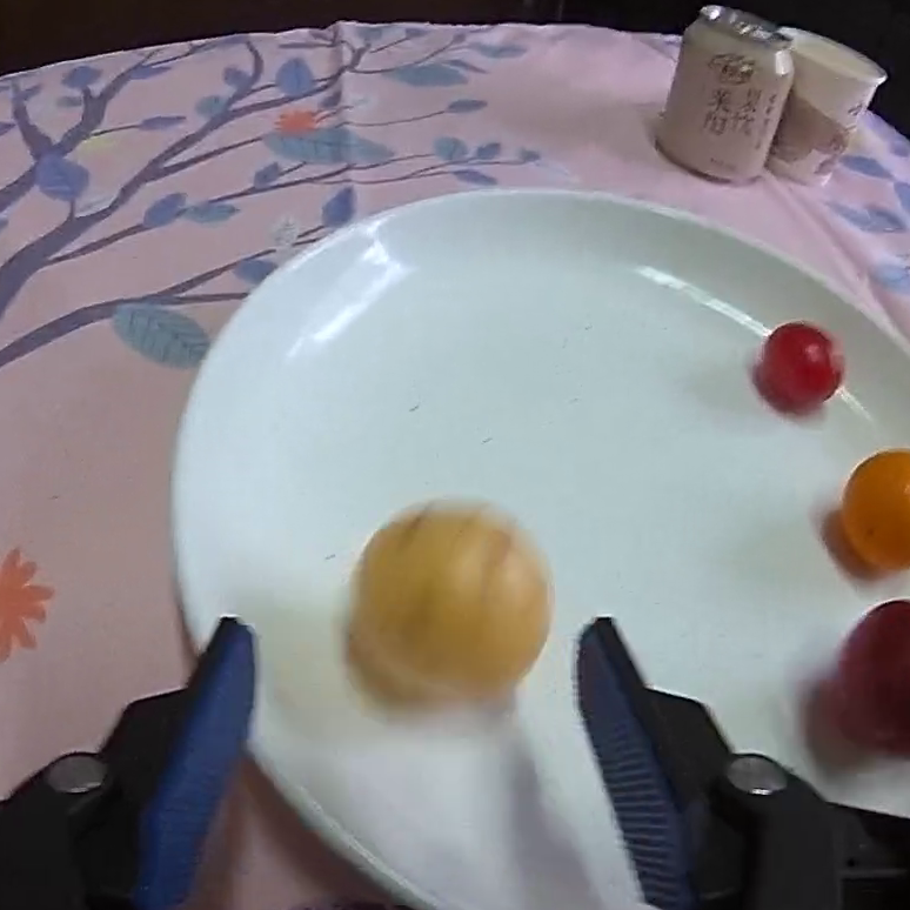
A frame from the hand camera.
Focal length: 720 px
Q1. To pick up the yellow fruit at x=447, y=587, how wide is it across in centimeters? Leave out the unit.
A1. 4.0

Q2. What's the depth of the white oval plate in this frame in centimeters? Leave out the unit.
A2. 24.0

Q3. How far is the yellow fruit at x=447, y=587 from where the picture was taken in centimeters? Leave out the unit.
A3. 13.6

